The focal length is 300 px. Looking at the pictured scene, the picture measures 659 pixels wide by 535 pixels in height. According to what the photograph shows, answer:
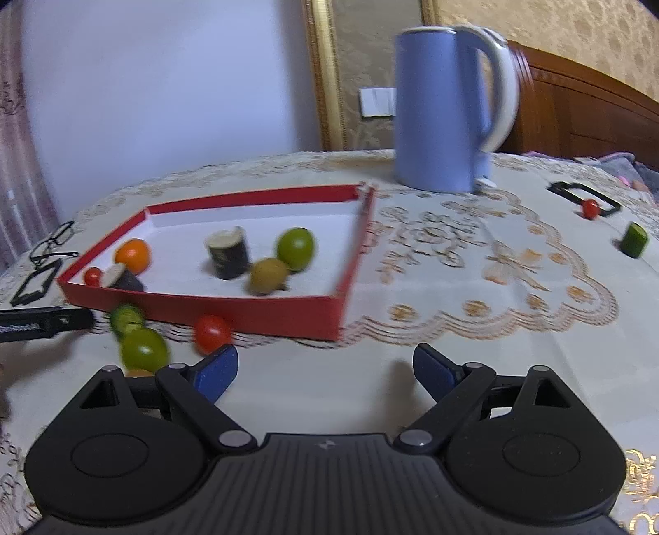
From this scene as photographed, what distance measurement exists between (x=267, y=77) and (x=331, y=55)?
0.230m

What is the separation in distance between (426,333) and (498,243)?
0.143 m

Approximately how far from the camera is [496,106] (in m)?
0.281

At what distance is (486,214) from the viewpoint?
314 millimetres

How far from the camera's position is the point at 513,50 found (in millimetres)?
682

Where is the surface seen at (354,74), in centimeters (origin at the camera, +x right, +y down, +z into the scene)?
(8.9, -58.7, 76.6)

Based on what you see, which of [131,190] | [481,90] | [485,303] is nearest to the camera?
[485,303]

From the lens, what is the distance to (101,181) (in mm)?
946

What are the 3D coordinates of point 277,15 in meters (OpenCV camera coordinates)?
(-0.150, -0.823, 0.715)

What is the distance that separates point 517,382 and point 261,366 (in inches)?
5.60

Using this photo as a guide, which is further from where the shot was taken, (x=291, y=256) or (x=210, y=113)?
(x=210, y=113)

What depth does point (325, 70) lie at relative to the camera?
74.5 cm

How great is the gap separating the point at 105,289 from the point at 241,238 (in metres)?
0.127

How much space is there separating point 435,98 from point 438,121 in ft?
0.101

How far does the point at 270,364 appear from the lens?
0.585 feet

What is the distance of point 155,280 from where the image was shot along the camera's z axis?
0.275 meters

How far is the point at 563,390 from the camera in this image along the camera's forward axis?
2.50 inches

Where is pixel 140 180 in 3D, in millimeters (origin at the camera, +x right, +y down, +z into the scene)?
(-688, -350, 968)

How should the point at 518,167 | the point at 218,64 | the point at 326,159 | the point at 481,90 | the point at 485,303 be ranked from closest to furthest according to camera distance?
1. the point at 485,303
2. the point at 481,90
3. the point at 518,167
4. the point at 326,159
5. the point at 218,64

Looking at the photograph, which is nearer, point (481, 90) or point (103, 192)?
point (481, 90)

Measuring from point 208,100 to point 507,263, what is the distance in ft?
3.286

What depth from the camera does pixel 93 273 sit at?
0.266 m

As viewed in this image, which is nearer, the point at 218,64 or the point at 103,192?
the point at 218,64
